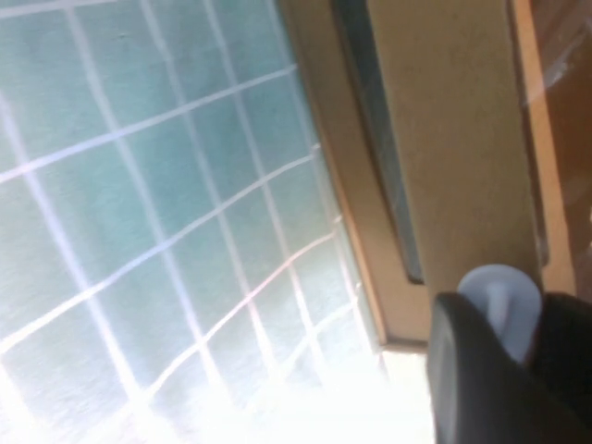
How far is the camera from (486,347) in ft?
0.288

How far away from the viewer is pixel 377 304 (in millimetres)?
371

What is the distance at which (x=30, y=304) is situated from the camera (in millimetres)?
190

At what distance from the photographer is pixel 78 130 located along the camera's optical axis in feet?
0.682

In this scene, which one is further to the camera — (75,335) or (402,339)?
(402,339)

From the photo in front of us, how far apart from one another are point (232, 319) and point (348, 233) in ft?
0.384

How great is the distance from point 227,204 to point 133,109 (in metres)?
0.065

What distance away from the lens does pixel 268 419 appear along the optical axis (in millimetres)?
289

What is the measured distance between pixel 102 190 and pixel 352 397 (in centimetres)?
21.9

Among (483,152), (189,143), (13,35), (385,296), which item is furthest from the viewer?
(385,296)

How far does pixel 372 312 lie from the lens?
1.230 feet

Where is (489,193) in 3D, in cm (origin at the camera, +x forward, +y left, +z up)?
(10.9, -3.9, 0.7)

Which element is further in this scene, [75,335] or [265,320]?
[265,320]

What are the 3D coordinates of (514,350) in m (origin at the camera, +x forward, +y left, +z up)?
(0.113, -0.045, -0.025)

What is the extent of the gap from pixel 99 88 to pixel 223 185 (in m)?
0.075

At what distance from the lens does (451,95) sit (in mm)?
106

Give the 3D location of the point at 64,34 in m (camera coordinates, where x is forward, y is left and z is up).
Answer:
(0.205, 0.081, 0.071)

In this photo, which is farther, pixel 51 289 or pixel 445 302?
pixel 51 289

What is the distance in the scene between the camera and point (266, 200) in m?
0.295

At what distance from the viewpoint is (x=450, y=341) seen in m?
0.092

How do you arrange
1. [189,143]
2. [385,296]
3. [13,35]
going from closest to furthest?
[13,35]
[189,143]
[385,296]

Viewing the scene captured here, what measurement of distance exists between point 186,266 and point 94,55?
0.307 feet

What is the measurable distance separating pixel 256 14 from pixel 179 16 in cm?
5.8
